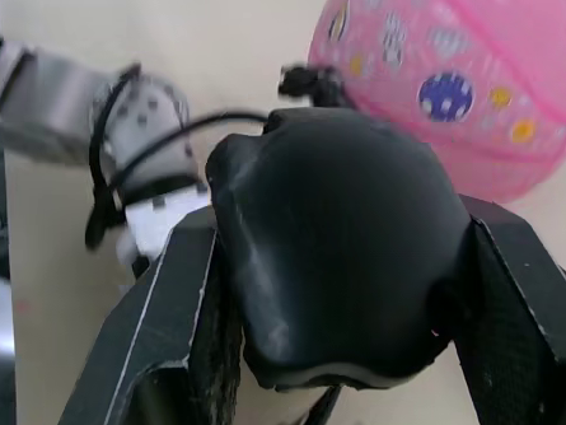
<question>What distance is the spot at pixel <415, 358> from the camera at? No need to be exact.</question>
<answer>3 inches</answer>
<question>Tell me if the spot at pixel <555, 38> is nearer to the camera than 20 inches. Return a boolean.</question>
<answer>true</answer>
<question>Which is the closer of the two, the spot at pixel <45, 127> or the spot at pixel <333, 337>?</question>
<answer>the spot at pixel <333, 337></answer>
<question>Where along the depth axis is the spot at pixel <477, 143>, counting from the camera? No need to be exact.</question>
<answer>10 inches</answer>
<question>distance from camera to the spot at pixel <127, 190>? No need to be exact.</question>
<answer>10 inches</answer>
